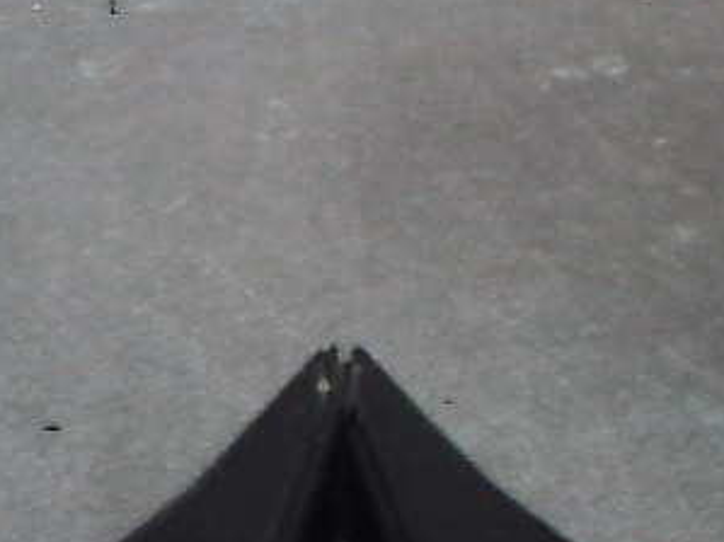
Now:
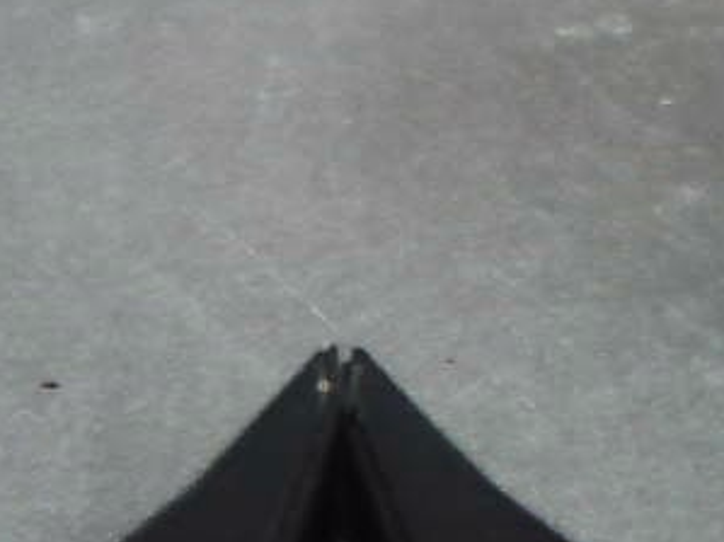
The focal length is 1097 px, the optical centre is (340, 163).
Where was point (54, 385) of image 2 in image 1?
[56, 428]
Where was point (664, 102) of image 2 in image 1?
[659, 142]
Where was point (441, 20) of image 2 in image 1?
[439, 62]
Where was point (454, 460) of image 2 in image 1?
on the gripper
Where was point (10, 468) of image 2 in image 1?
[12, 511]
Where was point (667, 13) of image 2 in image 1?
[661, 53]
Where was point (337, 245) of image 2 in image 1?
[336, 286]
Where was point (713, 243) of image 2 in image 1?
[707, 282]
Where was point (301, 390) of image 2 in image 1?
on the gripper
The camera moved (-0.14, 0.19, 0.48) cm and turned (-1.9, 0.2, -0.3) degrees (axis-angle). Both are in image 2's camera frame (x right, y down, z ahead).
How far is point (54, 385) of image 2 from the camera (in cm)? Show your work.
In image 1: (56, 428)
Lens distortion: small
Without the rotation = (56, 428) rotated by (1.9, -0.2, 0.3) degrees = (53, 389)
Disparity in y = 389 - 385 = 4 px, too small to triangulate
Depth by eye ≈ 27.1 cm
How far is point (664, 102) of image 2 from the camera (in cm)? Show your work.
In image 1: (659, 142)
Lens distortion: small
Without the rotation = (659, 142) rotated by (1.9, -0.2, 0.3) degrees = (655, 107)
Disparity in x = 655 - 664 = -9 px, too small to triangulate
Depth by eye ≈ 38.4 cm
